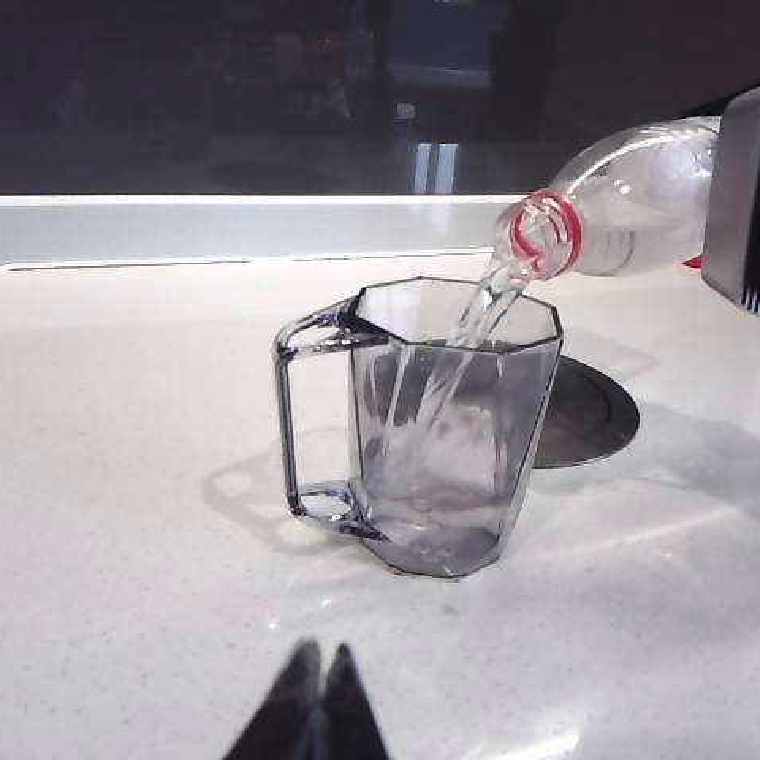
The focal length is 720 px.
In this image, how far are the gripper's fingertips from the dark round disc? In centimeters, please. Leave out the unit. 34.6
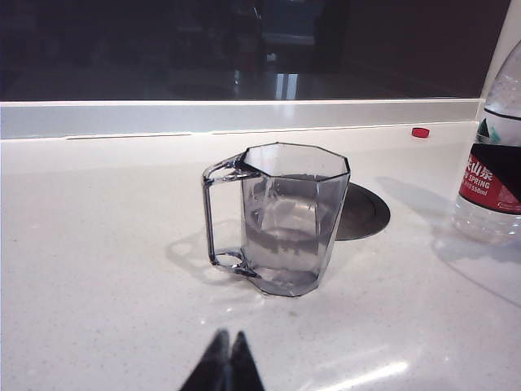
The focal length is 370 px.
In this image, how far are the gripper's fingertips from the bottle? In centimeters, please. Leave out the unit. 34.6
